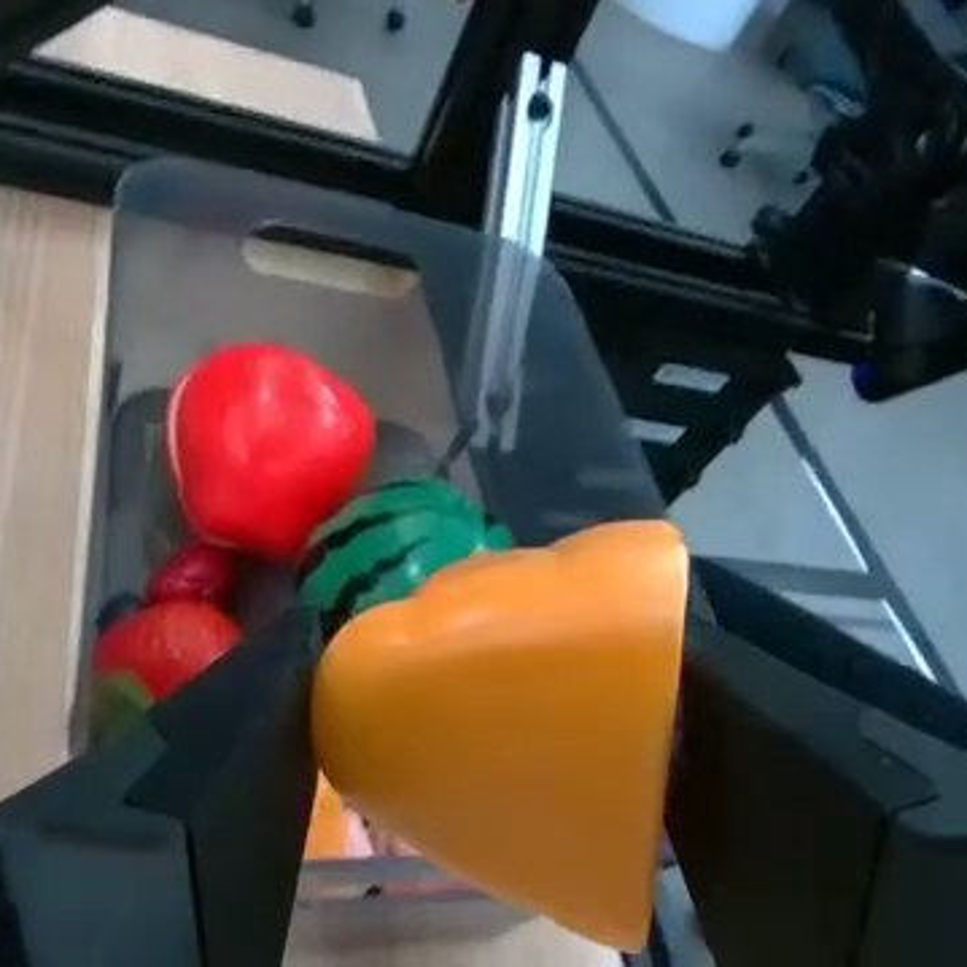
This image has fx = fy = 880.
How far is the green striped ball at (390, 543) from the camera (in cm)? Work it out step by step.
Actual size ≈ 4.7 cm
Opposite edges: (301, 585), (474, 504)
Size in the image = √((474 - 301)² + (585 - 504)²) = 191 px
Distance from the camera = focal length · actual size / size in the image = 880 · 4.7 / 191 = 21.7 cm
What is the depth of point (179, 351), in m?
0.277
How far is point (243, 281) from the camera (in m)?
0.271
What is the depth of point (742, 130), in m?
3.321
